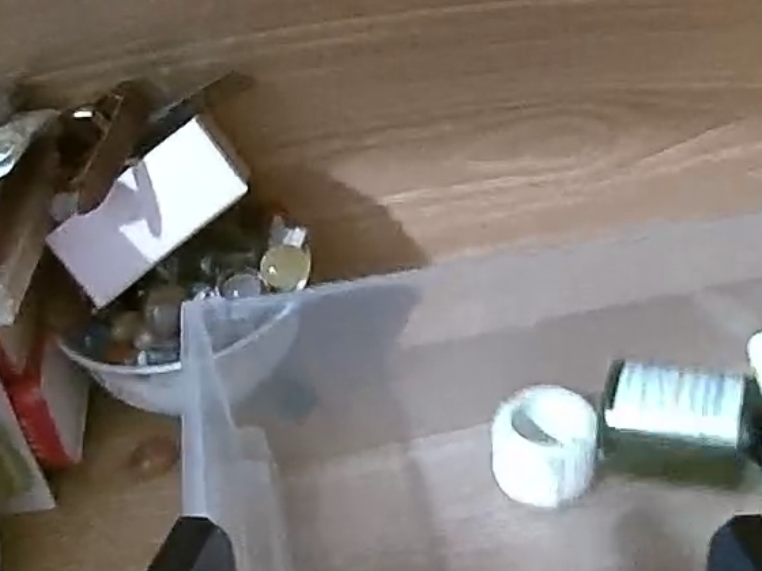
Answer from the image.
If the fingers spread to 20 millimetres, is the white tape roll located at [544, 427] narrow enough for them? No.
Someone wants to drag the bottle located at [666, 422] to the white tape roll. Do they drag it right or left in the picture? left
